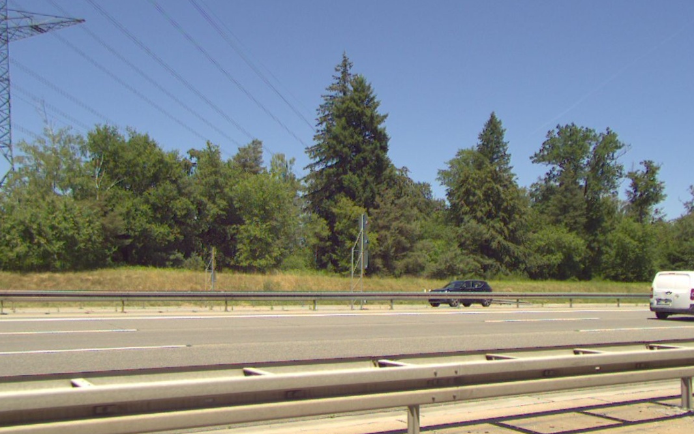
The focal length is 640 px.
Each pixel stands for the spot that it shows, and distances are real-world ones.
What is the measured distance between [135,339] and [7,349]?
2.49 metres

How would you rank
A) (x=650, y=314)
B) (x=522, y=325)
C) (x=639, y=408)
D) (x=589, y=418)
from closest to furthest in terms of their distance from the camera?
(x=589, y=418), (x=639, y=408), (x=522, y=325), (x=650, y=314)

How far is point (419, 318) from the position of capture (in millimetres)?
19475

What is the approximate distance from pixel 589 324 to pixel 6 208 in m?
48.2

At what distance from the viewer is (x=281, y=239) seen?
77902mm

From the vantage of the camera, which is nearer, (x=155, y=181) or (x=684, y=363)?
(x=684, y=363)

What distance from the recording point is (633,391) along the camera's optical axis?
828cm

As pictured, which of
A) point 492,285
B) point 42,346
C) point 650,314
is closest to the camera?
point 42,346

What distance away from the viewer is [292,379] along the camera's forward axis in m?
4.40

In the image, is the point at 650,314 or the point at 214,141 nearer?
the point at 650,314

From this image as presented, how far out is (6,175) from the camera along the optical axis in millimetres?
60145

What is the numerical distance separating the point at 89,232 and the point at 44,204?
4355 millimetres

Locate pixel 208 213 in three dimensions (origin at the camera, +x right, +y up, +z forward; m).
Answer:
(-14.57, 0.36, 66.45)

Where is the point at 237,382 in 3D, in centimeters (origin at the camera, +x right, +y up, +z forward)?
(-73, -106, 415)

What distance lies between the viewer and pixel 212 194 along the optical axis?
67.5 m

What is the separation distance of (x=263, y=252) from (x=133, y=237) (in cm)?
1405

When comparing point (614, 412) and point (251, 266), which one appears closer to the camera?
point (614, 412)

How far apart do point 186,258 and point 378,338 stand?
56254 mm

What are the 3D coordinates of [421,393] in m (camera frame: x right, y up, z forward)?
(0.58, -1.34, 5.07)

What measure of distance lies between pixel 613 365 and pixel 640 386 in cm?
256

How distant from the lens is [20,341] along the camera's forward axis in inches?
449

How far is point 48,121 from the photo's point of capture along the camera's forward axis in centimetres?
6221

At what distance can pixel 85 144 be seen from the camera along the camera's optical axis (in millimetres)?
70617
